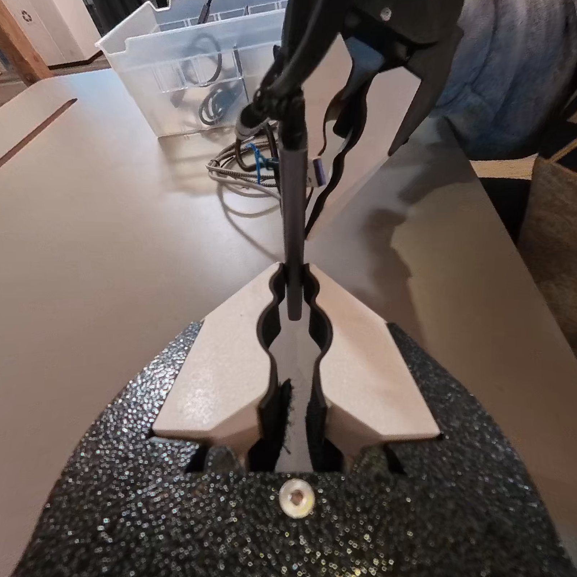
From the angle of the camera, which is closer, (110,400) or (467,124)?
(110,400)

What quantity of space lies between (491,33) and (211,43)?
0.853 feet

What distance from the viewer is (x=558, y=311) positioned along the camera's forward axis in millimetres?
240

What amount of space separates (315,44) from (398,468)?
0.093 meters

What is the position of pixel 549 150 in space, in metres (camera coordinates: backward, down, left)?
(-0.259, -0.122, -0.233)

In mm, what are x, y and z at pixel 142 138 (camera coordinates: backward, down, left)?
(-408, -203, 199)

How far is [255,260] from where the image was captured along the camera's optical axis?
23.6cm

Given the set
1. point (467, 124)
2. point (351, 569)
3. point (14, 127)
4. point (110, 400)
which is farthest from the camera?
point (14, 127)

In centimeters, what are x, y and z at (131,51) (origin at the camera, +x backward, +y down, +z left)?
(-31.7, -24.8, 16.4)

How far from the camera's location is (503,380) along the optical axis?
0.153 meters

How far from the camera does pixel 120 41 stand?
1.171ft

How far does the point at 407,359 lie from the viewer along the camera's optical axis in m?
0.081

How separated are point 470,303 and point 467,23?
20.6 centimetres

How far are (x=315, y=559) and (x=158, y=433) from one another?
0.130ft

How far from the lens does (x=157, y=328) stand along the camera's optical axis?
0.208m

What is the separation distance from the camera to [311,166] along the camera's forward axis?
15.6cm

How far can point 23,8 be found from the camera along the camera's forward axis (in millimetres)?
3153

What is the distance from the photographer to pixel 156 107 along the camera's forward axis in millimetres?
366

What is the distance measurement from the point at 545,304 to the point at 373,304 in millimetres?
102

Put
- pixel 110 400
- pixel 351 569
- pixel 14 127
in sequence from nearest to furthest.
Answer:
pixel 351 569
pixel 110 400
pixel 14 127

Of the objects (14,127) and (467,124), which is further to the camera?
(14,127)

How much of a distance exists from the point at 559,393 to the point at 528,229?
0.652 ft

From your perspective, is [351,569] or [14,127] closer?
[351,569]
